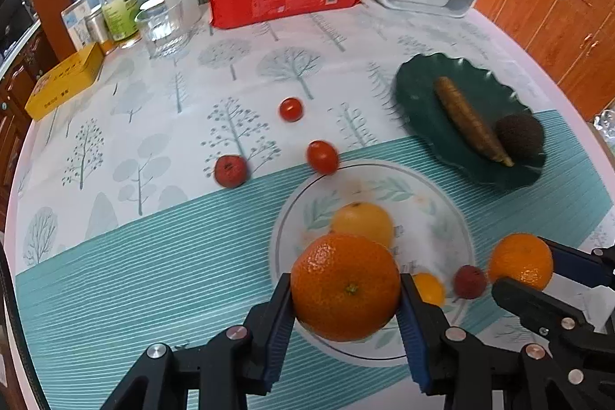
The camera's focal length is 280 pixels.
Measuring horizontal pixel position from the image's left edge, is the orange near (344,279) farther from that edge than the wrinkled red fruit near (469,281)?
Answer: no
Seen from the camera, does reaching the orange near (344,279) from its right put the hand between the wrinkled red fruit near (469,281) and the orange near (344,279)?
Answer: yes
Cutting a taut straight cable from the camera to each object, which object, the wrinkled red fruit near (469,281) or the orange near (344,279), gets the longer cable?
Answer: the wrinkled red fruit
